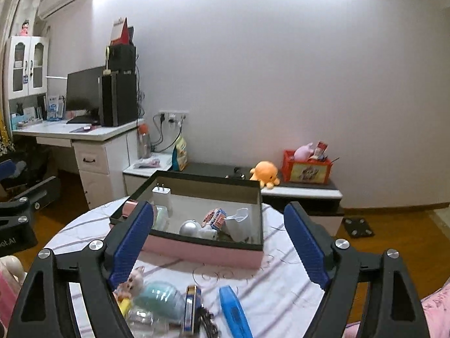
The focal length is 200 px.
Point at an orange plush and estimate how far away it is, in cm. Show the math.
Pixel: (265, 171)
Edges: (256, 165), (274, 185)
Size in pixels = √((274 - 256)² + (185 - 165)²) = 27 px
Physical size ≈ 17.1 cm
Depth = focal length · physical size / size in pixels = 200 · 17.1 / 27 = 126.7 cm
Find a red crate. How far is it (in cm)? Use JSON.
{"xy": [296, 171], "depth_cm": 123.9}
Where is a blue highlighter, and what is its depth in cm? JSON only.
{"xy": [233, 311], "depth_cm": 20.3}
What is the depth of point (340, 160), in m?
1.373
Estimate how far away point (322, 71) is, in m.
1.211
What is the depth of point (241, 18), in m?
1.192
